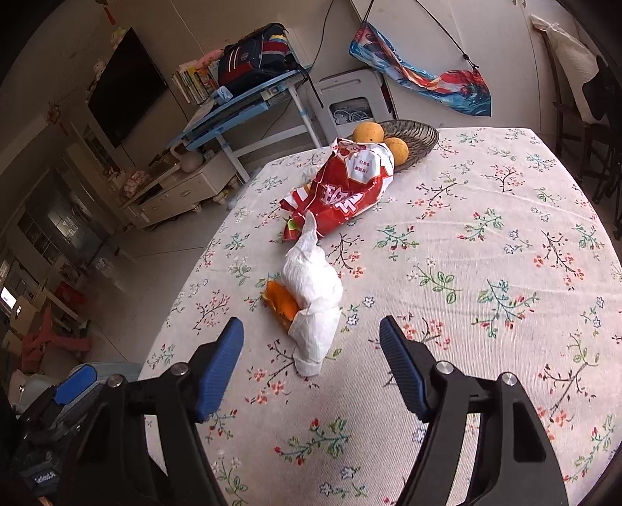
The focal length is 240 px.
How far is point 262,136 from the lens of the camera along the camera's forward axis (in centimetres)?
137.3

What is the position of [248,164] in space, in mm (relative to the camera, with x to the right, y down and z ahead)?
(-450, -699, 1593)

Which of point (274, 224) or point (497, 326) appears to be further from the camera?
point (274, 224)

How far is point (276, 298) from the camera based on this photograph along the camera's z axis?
19.0 centimetres

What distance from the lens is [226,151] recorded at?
4.487ft

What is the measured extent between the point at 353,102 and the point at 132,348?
70.34 inches

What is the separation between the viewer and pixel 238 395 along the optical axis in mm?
161

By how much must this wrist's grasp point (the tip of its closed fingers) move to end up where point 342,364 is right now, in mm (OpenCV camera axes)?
(20, 33, 21)

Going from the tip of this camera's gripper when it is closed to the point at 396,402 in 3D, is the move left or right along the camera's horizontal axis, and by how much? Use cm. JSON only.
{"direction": "right", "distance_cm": 5.0}

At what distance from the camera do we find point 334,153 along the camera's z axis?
230mm

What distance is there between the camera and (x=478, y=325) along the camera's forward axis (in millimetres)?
125

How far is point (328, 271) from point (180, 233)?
177.9 cm

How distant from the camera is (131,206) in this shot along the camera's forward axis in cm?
195.8

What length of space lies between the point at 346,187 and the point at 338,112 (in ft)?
3.348

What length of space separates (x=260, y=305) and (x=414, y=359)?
0.162m

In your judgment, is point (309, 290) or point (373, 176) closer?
point (309, 290)

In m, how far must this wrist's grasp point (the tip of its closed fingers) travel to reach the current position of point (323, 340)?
0.032

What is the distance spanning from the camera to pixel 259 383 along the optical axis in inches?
6.38

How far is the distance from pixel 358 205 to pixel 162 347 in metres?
0.267

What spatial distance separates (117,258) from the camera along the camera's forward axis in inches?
92.75

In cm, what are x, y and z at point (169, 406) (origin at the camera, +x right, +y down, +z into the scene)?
(-4.2, 4.3, 5.2)

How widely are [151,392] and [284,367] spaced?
4.53 inches

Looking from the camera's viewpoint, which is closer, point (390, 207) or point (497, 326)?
point (497, 326)

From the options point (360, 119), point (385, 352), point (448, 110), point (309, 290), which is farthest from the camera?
point (360, 119)

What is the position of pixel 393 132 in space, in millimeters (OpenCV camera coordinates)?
(127, -199, 317)

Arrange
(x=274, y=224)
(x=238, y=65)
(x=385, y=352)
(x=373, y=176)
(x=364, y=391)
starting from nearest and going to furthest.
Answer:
1. (x=385, y=352)
2. (x=364, y=391)
3. (x=373, y=176)
4. (x=274, y=224)
5. (x=238, y=65)

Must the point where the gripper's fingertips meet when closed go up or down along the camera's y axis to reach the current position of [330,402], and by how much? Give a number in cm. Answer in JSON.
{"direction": "down", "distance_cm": 5.5}
